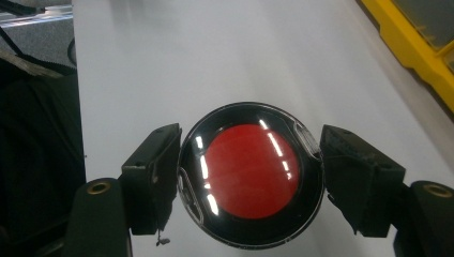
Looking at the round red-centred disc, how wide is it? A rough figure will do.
3 centimetres

